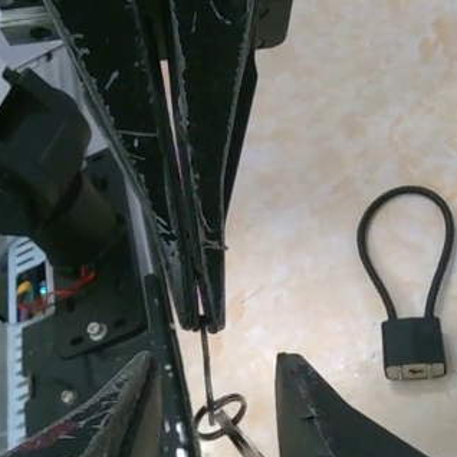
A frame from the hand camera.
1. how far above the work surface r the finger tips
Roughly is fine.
The tips are 216 mm up.
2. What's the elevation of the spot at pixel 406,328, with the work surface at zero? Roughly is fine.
It's 18 mm up.
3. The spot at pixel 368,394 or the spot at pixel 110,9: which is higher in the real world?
It's the spot at pixel 110,9.
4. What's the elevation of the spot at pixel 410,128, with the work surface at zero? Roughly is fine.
It's 0 mm up.
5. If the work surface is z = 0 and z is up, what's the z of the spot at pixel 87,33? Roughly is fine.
It's 284 mm up.
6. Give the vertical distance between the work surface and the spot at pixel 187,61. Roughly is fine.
It's 271 mm up.
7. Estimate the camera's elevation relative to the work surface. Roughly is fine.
The camera is at 342 mm.
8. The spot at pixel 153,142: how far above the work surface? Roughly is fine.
Its height is 260 mm.
